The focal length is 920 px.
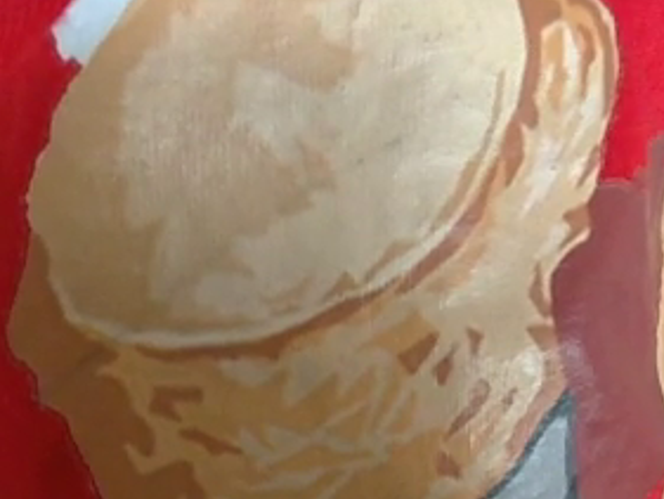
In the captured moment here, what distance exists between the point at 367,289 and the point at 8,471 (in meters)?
0.039

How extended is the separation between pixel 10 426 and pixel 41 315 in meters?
0.011

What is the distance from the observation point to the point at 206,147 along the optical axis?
82 millimetres

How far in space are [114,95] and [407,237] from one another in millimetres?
33

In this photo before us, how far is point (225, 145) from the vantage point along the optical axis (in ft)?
0.273

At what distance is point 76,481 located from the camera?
8.6 centimetres

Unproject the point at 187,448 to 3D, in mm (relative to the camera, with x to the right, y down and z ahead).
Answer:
(-14, 20, 89)

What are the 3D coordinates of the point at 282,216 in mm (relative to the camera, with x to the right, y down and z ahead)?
(-5, -3, 87)

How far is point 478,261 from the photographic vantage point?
10.1cm

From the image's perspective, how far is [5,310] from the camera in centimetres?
7.7

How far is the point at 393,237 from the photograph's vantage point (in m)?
0.094

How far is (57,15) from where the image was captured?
7.2cm

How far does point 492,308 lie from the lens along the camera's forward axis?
4.09 inches

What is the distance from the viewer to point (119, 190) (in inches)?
3.10

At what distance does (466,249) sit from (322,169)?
20 millimetres

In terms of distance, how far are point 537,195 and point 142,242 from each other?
1.80 inches

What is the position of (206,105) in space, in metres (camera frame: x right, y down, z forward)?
(-0.011, -0.013, 0.082)

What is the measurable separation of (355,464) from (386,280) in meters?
0.020
